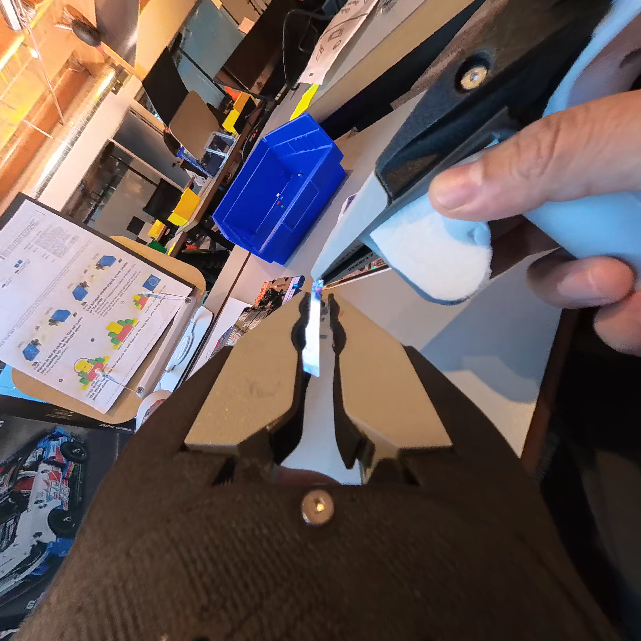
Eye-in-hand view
The blue bin at x=281, y=194 has a depth from the camera of 651 mm.
Relative to the camera, the spot at x=29, y=417 sits at a depth of 480 mm.
The printed instruction board at x=86, y=301 is at a depth of 530 mm.
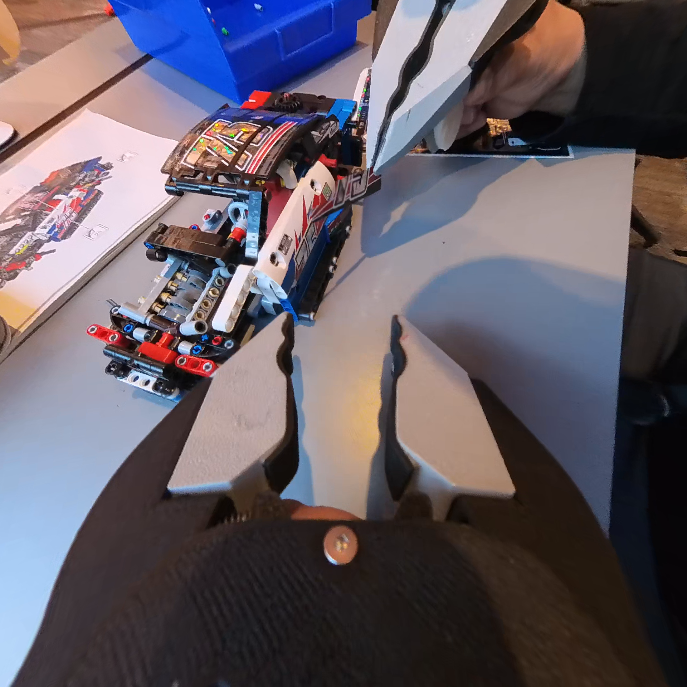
The open instruction booklet at x=74, y=204 has a depth from the camera of 262 mm.
Relative to the camera, the spot at x=240, y=179 sits at a depth of 158 mm.
The part-built lego race car at x=260, y=230 is at a depth of 156 mm.
